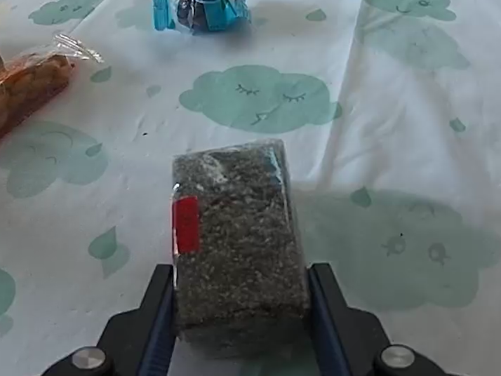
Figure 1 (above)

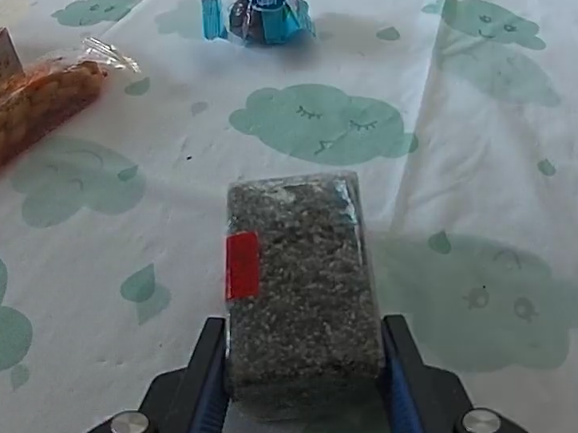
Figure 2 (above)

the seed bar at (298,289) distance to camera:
11.0 centimeters.
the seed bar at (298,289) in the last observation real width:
3.4 centimeters.
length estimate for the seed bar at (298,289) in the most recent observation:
6.1 centimeters.
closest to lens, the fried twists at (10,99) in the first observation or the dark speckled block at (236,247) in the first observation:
The dark speckled block.
